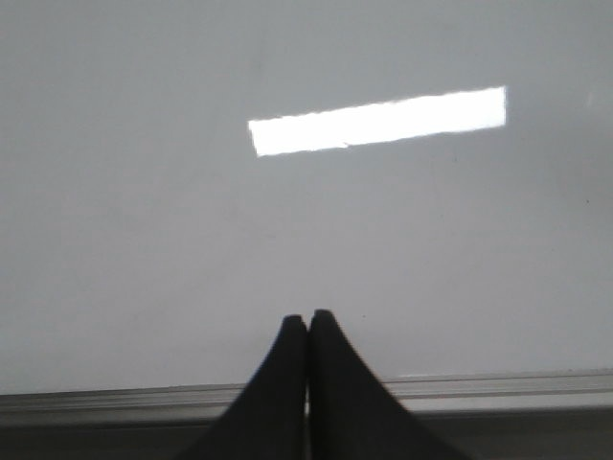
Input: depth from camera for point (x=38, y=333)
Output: The camera is 29.5 centimeters from point (x=38, y=333).
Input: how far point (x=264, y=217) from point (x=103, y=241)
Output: My estimate is 10.6 centimeters.
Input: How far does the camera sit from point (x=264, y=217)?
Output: Estimated at 29.7 centimeters.
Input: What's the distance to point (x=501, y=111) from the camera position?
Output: It's roughly 29.6 centimeters from the lens.
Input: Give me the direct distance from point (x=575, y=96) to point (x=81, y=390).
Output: Roughly 35.0 centimeters.
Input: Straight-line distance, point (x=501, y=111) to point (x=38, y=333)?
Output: approx 32.0 centimeters
